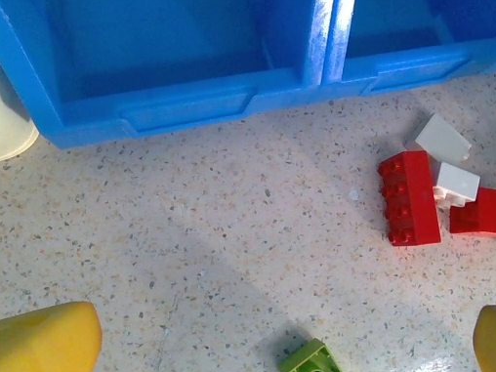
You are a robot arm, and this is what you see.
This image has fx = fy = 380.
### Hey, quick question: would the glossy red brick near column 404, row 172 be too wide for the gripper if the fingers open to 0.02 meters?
Yes.

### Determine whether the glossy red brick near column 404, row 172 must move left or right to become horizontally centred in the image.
left

